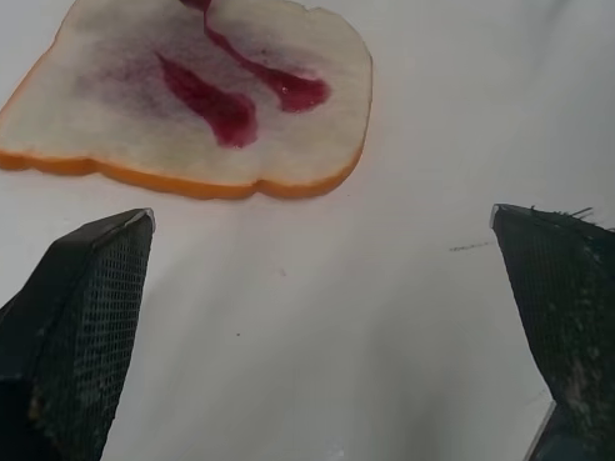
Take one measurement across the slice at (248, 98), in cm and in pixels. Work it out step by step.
Physical size ≈ 12.7 cm
Edge pixels: (34, 66), (367, 116)
Size in pixels = √((367 - 34)² + (116 - 66)²) = 337 px
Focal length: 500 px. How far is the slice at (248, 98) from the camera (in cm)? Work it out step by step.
Distance = focal length × physical size / size in pixels = 500 × 12.7 / 337 = 18.8 cm
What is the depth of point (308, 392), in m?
0.13
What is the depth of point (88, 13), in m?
0.20
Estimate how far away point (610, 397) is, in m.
0.07
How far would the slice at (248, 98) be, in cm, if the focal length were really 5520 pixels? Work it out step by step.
Distance = focal length × physical size / size in pixels = 5520 × 12.7 / 337 = 208.0 cm
